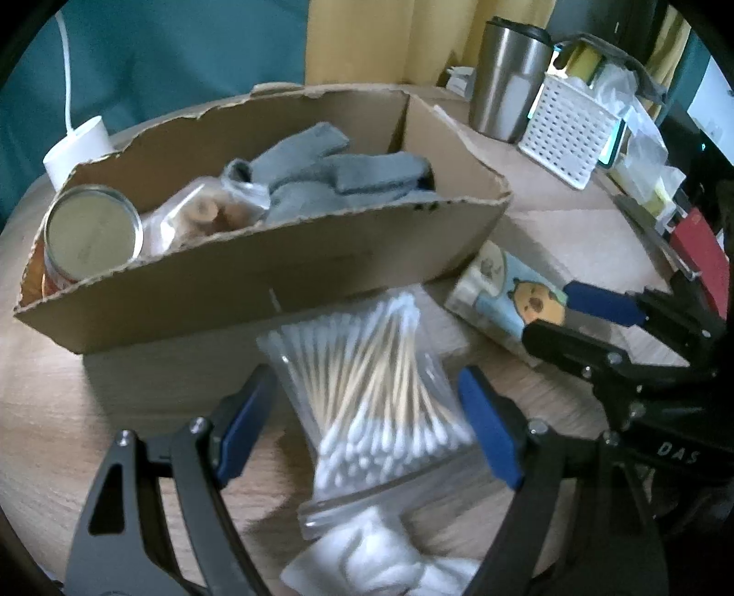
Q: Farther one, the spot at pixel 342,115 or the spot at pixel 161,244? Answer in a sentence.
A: The farther one is the spot at pixel 342,115.
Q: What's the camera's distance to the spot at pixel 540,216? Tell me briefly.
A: Maybe 8.7 inches.
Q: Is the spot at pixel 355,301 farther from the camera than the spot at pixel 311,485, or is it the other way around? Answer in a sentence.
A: The farther one is the spot at pixel 355,301.
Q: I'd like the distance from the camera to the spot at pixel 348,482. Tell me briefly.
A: Looks like 3.4 inches.
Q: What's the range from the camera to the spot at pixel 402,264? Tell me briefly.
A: 5.3 inches or so.
